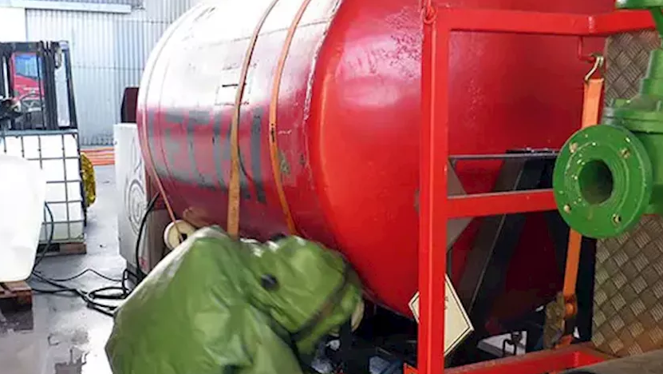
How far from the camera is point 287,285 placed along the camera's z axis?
250cm

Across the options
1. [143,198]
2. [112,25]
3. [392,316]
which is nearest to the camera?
[392,316]

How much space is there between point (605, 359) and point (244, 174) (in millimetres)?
1462

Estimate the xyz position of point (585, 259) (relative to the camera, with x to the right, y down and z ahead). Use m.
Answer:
(0.78, 0.22, 2.46)

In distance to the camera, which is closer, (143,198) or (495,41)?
(495,41)

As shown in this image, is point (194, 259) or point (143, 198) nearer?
point (194, 259)

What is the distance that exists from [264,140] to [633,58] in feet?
3.98

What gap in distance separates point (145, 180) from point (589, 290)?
3.37 m

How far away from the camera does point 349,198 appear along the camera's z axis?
2.50 m

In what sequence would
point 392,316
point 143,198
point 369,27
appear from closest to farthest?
point 369,27 < point 392,316 < point 143,198

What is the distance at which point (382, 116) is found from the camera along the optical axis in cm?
248

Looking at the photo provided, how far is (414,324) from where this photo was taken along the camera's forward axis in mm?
3538

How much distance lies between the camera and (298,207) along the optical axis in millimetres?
2691

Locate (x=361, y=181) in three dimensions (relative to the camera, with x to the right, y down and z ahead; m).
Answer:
(0.09, -0.02, 2.50)

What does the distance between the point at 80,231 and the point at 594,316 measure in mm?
6287

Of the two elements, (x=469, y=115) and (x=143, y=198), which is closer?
(x=469, y=115)

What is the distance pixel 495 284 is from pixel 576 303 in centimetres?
35

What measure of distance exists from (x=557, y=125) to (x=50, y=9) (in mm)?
19147

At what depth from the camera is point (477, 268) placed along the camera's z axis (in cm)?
262

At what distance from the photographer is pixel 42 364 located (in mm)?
4486

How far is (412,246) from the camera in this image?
2.62m

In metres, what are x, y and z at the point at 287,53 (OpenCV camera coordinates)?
(-0.15, -0.46, 2.71)

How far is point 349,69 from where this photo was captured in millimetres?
2453
